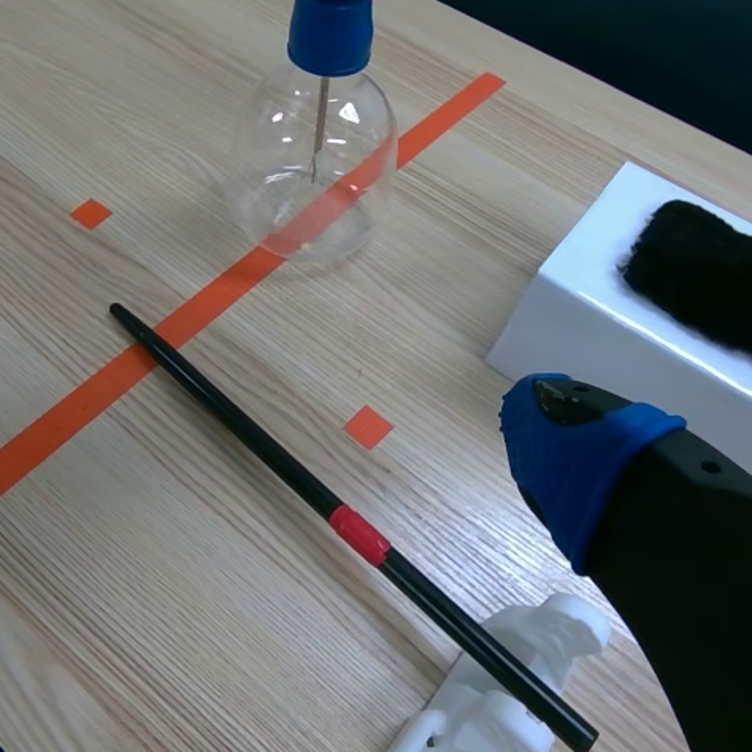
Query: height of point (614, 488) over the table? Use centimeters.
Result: 20.6 centimetres
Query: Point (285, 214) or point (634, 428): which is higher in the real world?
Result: point (634, 428)
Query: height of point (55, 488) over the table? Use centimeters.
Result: 0.0 centimetres
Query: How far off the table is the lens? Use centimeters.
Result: 28.3 centimetres
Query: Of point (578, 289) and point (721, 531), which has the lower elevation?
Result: point (578, 289)
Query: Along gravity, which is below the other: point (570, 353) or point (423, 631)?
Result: point (423, 631)
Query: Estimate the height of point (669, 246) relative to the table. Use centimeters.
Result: 8.1 centimetres
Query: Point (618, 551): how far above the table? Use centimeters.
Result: 20.1 centimetres
